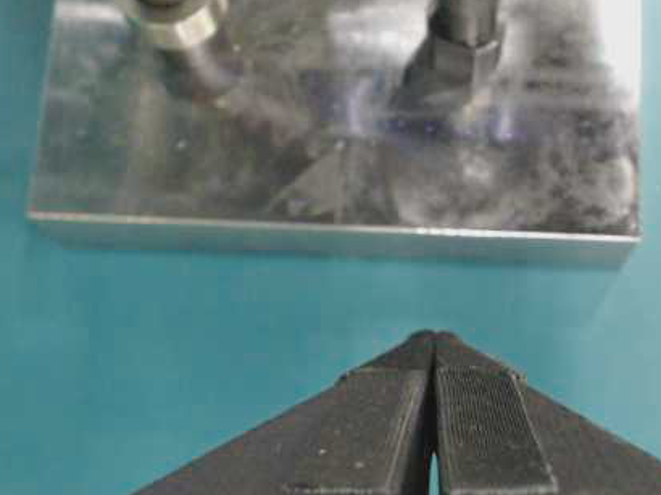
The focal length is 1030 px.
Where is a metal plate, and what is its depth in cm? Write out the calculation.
Pixel: (311, 158)
Endpoints: (46, 97), (640, 101)
Apparent span = sqrt((640 - 46)**2 + (101 - 97)**2) = 594 px
Physical span ~ 14.4 cm
Depth = focal length * physical span / apparent span = 1030 * 14.4 / 594 = 25.0 cm
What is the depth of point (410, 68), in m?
0.250
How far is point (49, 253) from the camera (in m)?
0.260
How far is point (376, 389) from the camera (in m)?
0.125
